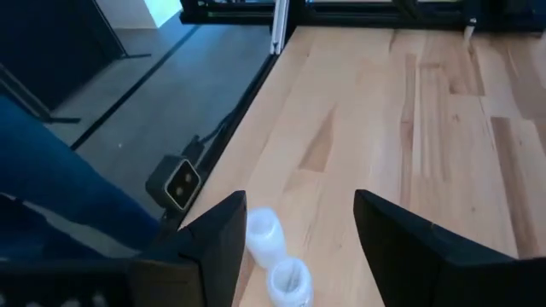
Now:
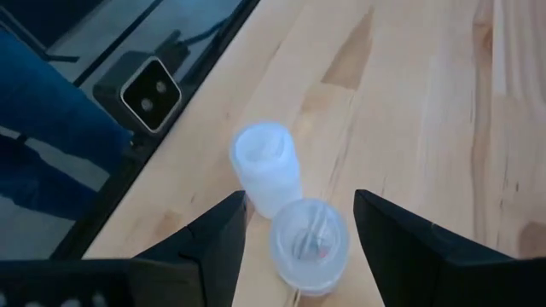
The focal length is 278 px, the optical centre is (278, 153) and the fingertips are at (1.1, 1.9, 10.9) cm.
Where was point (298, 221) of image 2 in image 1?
[284, 270]
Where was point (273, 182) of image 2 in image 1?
[267, 246]
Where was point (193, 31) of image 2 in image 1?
[206, 131]
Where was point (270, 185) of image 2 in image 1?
[266, 248]
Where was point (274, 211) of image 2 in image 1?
[268, 265]
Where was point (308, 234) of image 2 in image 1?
[291, 279]
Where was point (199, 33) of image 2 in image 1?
[210, 132]
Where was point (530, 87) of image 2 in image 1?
[435, 169]
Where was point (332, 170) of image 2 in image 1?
[305, 235]
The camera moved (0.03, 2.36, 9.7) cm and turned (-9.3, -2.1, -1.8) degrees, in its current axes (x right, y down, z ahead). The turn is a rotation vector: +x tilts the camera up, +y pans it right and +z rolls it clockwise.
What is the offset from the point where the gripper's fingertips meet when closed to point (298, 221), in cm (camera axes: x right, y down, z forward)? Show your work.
Same point in image 1: (284, 270)
Lens distortion: small
Without the rotation = (284, 270) rotated by (9.3, 2.1, 1.8) degrees = (291, 220)
Disparity in x = 291 - 298 = -7 px, too small to triangulate
Depth by eye ~ 11.1 cm
Right of the camera = (x - centre x) * depth / focal length = (298 - 278) * 11.1 / 278 = 0.8 cm
Down from the camera = (y - centre y) * depth / focal length = (221 - 153) * 11.1 / 278 = 2.7 cm
Offset = (right, down, depth) - fingertips = (0.8, 2.7, 11.1) - (1.1, 1.9, 10.9) = (-0.3, 0.8, 0.2) cm
Between the fingers? yes
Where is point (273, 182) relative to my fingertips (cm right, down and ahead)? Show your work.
Same point in image 1: (267, 246)
Lens distortion: small
Without the rotation = (267, 246) rotated by (9.3, 2.1, 1.8) degrees = (275, 198)
Disparity in y = 198 - 182 = 16 px
Pixels from centre = 198 - 153 = 45 px
Depth = (focal length * move down - pixels from centre * move ahead) / disparity = (278 * 2.36 - 45 * 9.7) / 16 = (656.08 - 436.5) / 16 = 219.58 / 16 = 13.7 cm
Right of the camera = (x - centre x) * depth / focal length = (273 - 278) * 13.7 / 278 = -0.2 cm
Down from the camera = (y - centre y) * depth / focal length = (182 - 153) * 13.7 / 278 = 1.4 cm
Offset = (right, down, depth) - fingertips = (-0.2, 1.4, 13.7) - (1.1, 1.9, 10.9) = (-1.3, -0.5, 2.8) cm
Between the fingers? no
